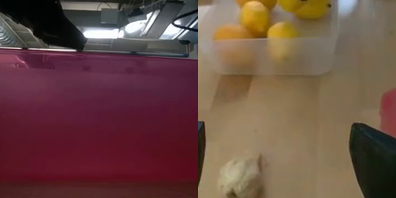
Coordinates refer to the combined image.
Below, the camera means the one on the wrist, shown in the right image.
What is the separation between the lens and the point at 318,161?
0.997 feet

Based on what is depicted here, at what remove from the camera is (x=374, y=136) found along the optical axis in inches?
3.93

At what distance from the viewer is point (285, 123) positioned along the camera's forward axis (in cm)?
33.8

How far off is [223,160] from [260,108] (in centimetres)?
8.0

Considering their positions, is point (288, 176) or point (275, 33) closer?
point (288, 176)

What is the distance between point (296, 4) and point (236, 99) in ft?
0.499

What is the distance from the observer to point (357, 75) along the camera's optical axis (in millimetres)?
382

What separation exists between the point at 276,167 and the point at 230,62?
159 mm

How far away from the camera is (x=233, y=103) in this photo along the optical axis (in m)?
0.365

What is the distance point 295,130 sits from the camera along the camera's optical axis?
33.1 cm

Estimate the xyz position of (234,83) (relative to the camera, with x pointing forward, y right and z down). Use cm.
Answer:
(38.8, -8.7, -2.2)

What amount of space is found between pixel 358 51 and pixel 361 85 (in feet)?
0.214

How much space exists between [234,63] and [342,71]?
0.473 ft

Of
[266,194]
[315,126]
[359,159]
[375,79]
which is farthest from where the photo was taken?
[375,79]

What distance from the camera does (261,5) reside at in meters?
0.437

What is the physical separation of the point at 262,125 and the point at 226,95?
74mm

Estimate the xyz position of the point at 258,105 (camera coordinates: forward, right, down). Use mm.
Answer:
(360, -50, 8)

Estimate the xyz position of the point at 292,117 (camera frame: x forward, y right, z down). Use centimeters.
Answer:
(34.3, -0.7, 2.2)

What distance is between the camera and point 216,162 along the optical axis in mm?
308

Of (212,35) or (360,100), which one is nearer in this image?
(360,100)

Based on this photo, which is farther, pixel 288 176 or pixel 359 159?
pixel 288 176

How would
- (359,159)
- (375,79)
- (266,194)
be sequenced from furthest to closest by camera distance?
(375,79), (266,194), (359,159)

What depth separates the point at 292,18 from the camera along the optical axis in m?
0.475
